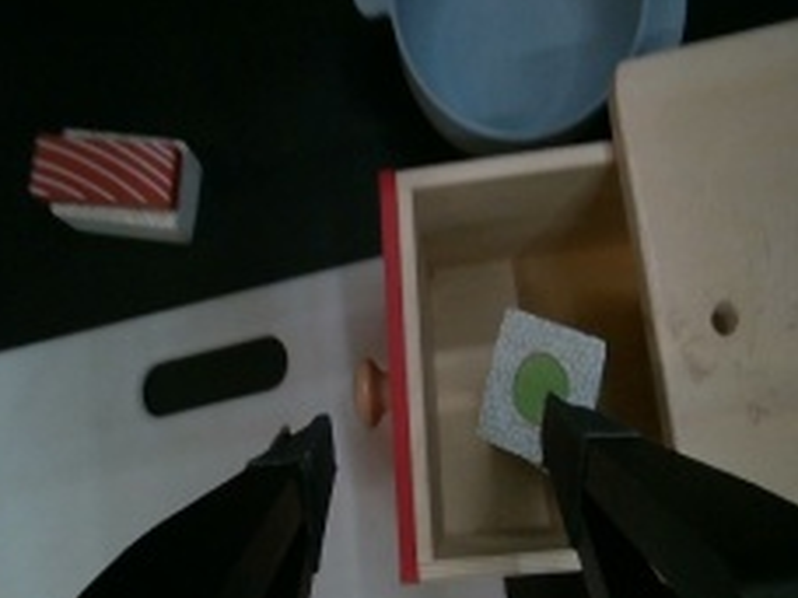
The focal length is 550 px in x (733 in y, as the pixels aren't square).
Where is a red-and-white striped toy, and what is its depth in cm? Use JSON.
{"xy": [117, 176], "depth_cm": 30.8}
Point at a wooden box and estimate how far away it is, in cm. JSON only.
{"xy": [750, 204], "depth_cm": 19.1}
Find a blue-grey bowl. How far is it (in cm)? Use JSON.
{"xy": [523, 12], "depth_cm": 32.9}
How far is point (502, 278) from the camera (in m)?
0.308
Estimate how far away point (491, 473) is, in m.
0.294
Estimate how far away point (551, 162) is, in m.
0.213
